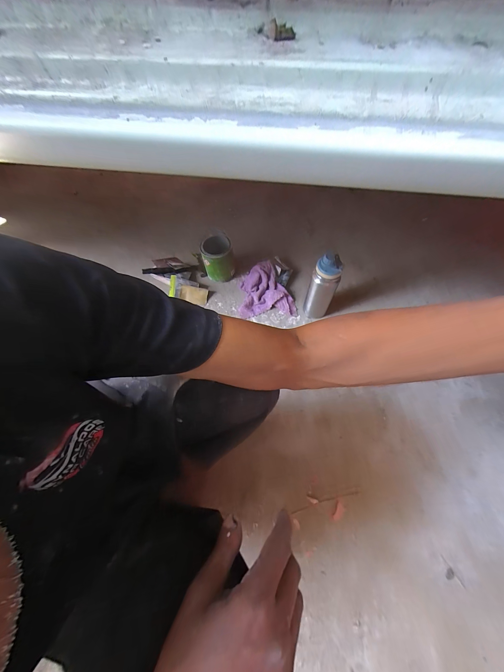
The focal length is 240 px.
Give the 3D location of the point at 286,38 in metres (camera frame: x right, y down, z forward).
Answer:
(0.029, -0.250, 0.203)

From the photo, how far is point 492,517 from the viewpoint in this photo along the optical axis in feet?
1.803

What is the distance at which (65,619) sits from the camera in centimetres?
24.7

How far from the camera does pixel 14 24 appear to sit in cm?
22.4

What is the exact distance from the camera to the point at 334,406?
0.665 meters

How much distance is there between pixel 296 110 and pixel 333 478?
0.688 metres

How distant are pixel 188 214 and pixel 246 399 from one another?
107.2cm

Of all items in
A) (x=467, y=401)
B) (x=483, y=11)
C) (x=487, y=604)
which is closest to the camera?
(x=483, y=11)

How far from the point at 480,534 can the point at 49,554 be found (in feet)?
2.624

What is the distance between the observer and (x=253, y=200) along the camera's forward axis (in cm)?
99.0

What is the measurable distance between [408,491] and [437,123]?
0.697 metres

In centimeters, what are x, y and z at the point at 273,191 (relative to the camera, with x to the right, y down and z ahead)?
(8.5, -56.6, 94.8)

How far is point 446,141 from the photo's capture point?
205mm

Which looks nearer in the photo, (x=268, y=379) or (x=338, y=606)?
(x=268, y=379)

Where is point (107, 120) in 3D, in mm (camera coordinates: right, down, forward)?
(-136, -202, 227)

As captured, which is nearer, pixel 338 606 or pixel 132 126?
pixel 132 126

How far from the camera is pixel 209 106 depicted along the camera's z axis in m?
0.214

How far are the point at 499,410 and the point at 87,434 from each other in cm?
92.1

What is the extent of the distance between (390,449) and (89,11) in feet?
2.820

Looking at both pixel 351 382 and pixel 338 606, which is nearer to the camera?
pixel 351 382

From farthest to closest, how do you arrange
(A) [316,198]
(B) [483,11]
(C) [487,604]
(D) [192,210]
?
(D) [192,210]
(A) [316,198]
(C) [487,604]
(B) [483,11]

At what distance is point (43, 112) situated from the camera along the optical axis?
0.233m

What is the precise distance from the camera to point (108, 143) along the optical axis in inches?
9.82
